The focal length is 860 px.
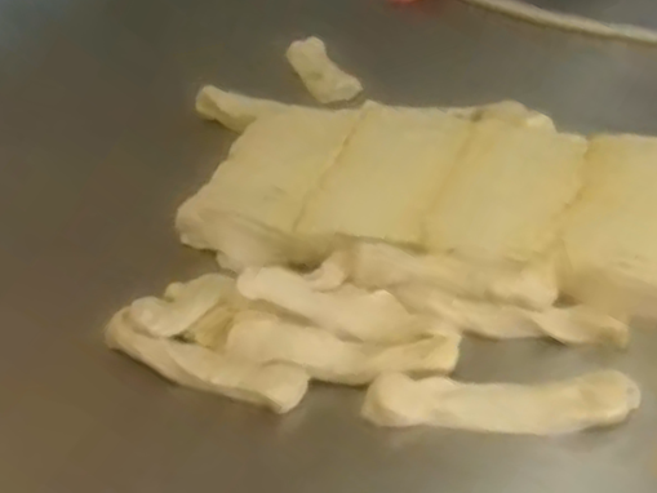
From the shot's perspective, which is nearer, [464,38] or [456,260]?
[456,260]

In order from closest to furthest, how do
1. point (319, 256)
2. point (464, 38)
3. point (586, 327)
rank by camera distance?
1. point (586, 327)
2. point (319, 256)
3. point (464, 38)

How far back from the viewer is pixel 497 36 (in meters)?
1.078

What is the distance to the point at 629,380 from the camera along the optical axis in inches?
22.29

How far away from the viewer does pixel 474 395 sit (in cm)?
56.8

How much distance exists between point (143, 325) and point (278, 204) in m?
0.160

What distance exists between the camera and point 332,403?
58.4cm

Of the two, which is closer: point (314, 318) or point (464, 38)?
point (314, 318)

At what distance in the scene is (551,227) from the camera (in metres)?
0.652

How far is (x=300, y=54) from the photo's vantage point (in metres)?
0.956

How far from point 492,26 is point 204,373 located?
0.676 m

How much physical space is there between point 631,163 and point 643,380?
0.685 ft

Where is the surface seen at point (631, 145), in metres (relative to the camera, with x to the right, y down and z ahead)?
(0.263, -0.088, 0.732)

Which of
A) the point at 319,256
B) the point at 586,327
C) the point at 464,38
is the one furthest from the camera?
the point at 464,38

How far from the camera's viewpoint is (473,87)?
3.621 feet

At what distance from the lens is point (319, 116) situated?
2.651 feet

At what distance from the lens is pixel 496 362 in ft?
2.021

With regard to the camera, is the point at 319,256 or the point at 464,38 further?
the point at 464,38

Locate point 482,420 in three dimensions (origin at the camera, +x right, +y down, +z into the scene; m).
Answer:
(0.100, 0.111, 0.558)

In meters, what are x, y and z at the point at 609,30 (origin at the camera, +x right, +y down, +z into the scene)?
(0.343, -0.264, 1.026)

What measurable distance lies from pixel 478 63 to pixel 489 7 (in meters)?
0.073

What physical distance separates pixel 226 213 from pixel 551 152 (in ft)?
0.922

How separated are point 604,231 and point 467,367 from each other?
149mm
